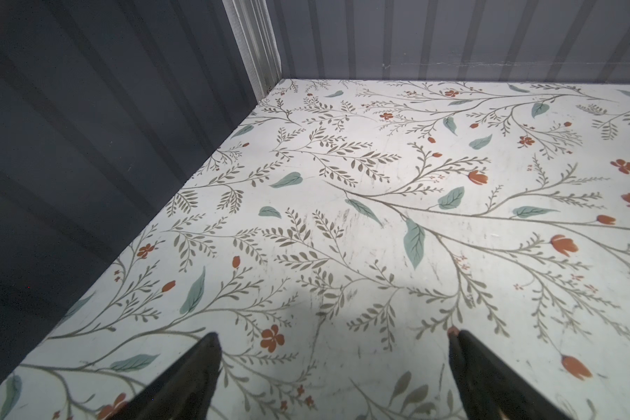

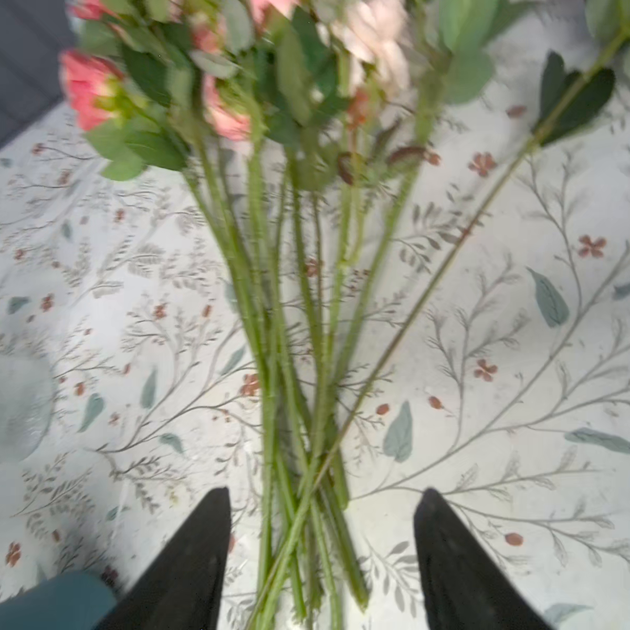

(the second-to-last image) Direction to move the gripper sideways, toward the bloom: right.
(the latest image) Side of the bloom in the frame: left.
